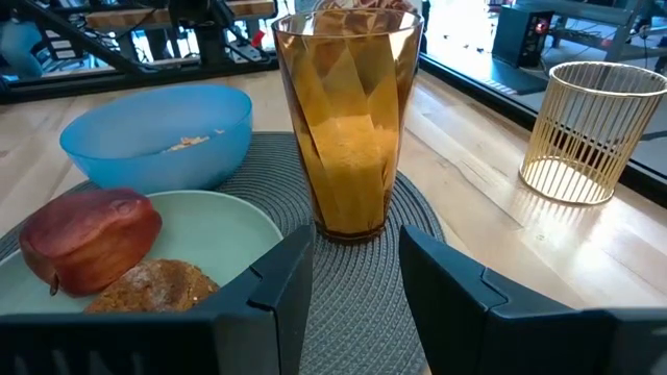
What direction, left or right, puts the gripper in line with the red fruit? Left.
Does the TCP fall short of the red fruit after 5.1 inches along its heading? No.
